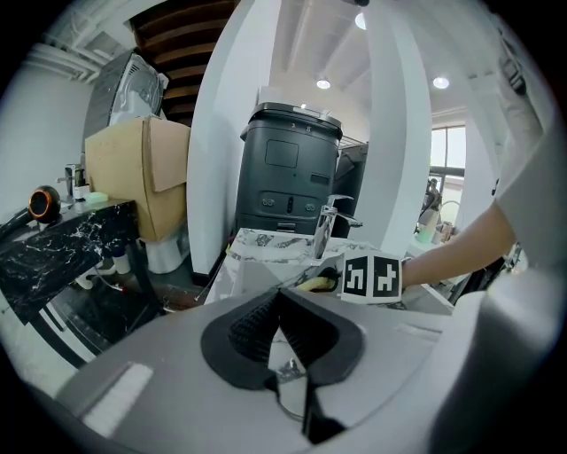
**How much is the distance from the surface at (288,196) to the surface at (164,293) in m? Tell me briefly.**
It's about 0.933 m.

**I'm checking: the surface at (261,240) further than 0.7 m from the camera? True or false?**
false

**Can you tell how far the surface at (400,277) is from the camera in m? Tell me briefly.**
Somewhere near 0.145 m.

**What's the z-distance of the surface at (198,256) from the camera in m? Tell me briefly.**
It's about 0.668 m away.

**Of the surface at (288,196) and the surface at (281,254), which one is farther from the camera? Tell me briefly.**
The surface at (288,196), it's more distant.

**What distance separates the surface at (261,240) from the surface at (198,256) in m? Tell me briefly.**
Approximately 0.506 m.

